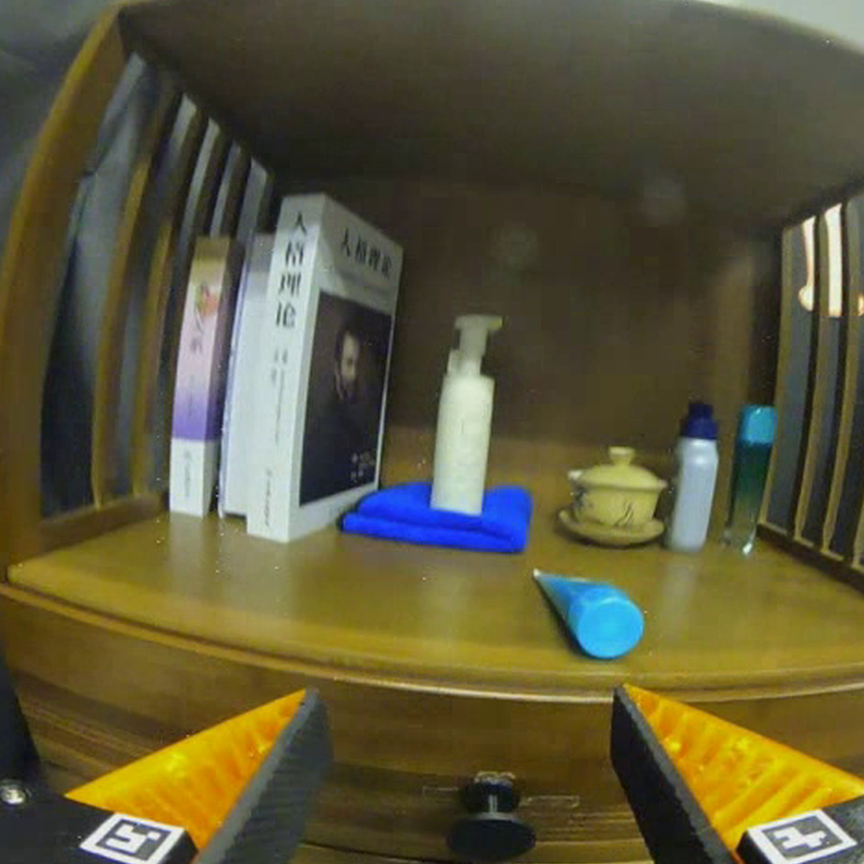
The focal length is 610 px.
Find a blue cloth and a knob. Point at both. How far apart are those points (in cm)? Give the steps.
Blue cloth: pixel (390, 517), depth ≈ 43.5 cm
Knob: pixel (490, 837), depth ≈ 18.8 cm
Difference across the image ≈ 13.2 cm
Depth difference = 43.5 − 18.8 = 24.7 cm
Total distance = √(difference across the image² + depth difference²) = √(13.2² + 24.7²) = 28.0 cm
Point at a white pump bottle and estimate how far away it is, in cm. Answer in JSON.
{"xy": [464, 412], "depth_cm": 47.8}
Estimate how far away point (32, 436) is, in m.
0.26
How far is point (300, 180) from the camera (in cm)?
55.3
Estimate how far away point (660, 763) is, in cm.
10.0
